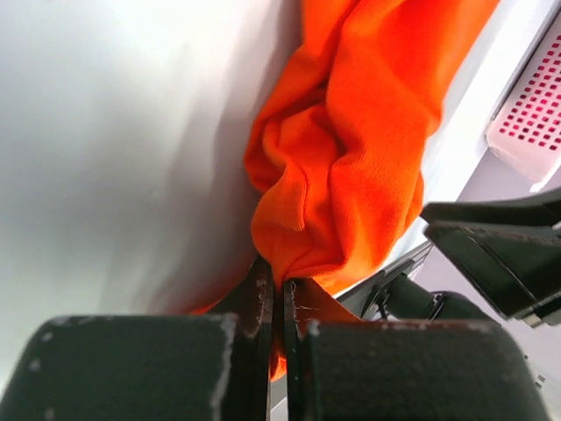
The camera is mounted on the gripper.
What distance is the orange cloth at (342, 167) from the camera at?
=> approximately 11.2 cm
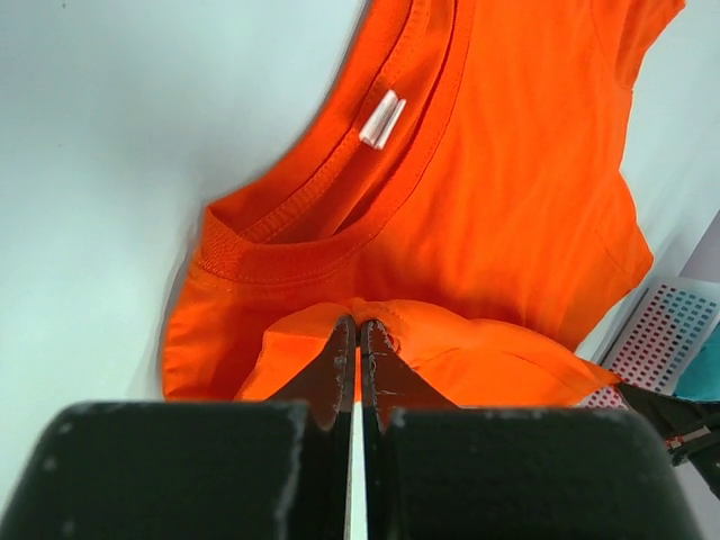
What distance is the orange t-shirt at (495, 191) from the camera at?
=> approximately 29.8 cm
